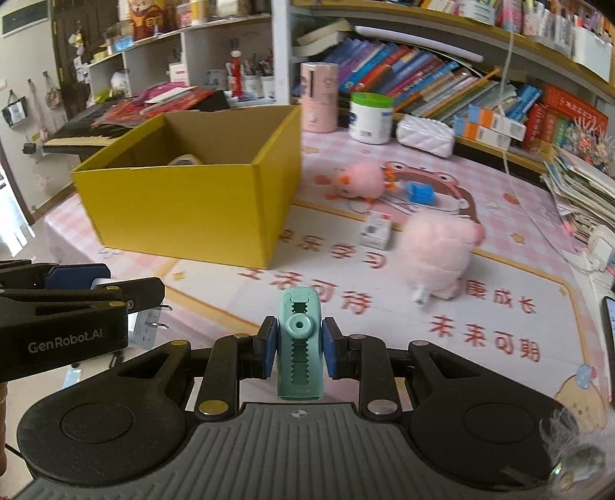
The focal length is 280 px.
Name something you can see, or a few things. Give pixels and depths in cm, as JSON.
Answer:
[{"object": "mint-green toothed clip", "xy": [300, 342], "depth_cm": 13.3}, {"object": "large pink plush", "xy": [438, 254], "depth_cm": 23.3}, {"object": "white jar", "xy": [371, 117], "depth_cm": 52.5}, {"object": "quilted white pouch", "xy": [425, 135], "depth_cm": 51.3}, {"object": "blue toy", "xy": [419, 192], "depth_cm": 38.6}, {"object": "pink canister", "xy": [319, 98], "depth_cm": 55.7}]

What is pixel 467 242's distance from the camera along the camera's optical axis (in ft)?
0.744

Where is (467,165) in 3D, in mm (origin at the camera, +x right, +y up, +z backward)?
(366, 193, -519)

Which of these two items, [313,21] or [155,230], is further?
[313,21]

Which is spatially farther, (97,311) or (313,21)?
(313,21)

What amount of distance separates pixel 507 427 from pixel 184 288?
0.290m

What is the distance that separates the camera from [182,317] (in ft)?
0.837

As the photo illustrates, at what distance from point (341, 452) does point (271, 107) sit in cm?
41.9

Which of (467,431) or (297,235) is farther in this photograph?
(297,235)

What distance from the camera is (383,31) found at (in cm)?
49.4

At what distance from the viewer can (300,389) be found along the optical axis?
0.121m

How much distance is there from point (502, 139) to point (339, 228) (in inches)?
20.20

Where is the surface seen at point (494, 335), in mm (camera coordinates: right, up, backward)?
(197, -80, -229)

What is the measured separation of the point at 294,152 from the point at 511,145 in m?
0.560

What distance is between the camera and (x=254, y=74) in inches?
33.46

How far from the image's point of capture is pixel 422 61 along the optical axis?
0.531 meters

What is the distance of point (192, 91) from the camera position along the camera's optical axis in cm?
74.9

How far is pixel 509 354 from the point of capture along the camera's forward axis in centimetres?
21.2
